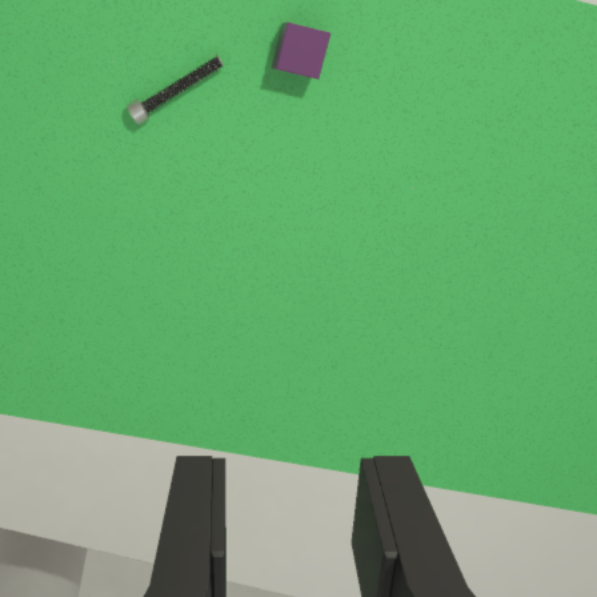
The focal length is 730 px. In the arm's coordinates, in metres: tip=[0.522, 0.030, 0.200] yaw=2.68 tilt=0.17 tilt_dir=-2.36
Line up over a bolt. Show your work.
Bolt: pixel (172, 89)
Where the gripper would land: (216, 182)
Error right in the image ≈ -0.022 m
Error up in the image ≈ 0.048 m
Image right, in the arm's axes = (cos(yaw), sin(yaw)) = (cos(2.68), sin(2.68)) = (-0.895, 0.445)
Image up, in the arm's axes = (-sin(yaw), cos(yaw)) = (-0.445, -0.895)
Move = error right * image right + error up * image up = -0.022 * (-0.895, 0.445) + 0.048 * (-0.445, -0.895) = (-0.002, -0.053) m
Goal = tip + move = (0.522, 0.030) + (-0.002, -0.053) = (0.520, -0.023) m
Length of the move = sqrt((-0.002)^2 + (-0.053)^2) = 0.053 m
Lined up to begin with (within 0.02 m)? 0.053 >= 0.02, so no
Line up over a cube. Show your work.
Cube: pixel (300, 49)
Where the gripper would land: (216, 182)
Error right in the image ≈ 0.040 m
Error up in the image ≈ 0.067 m
Image right, in the arm's axes = (cos(yaw), sin(yaw)) = (cos(2.68), sin(2.68)) = (-0.895, 0.445)
Image up, in the arm's axes = (-sin(yaw), cos(yaw)) = (-0.445, -0.895)
Move = error right * image right + error up * image up = 0.040 * (-0.895, 0.445) + 0.067 * (-0.445, -0.895) = (-0.066, -0.042) m
Goal = tip + move = (0.522, 0.030) + (-0.066, -0.042) = (0.456, -0.012) m
Length of the move = sqrt((-0.066)^2 + (-0.042)^2) = 0.078 m
Lined up to begin with (within 0.02 m)? 0.078 >= 0.02, so no
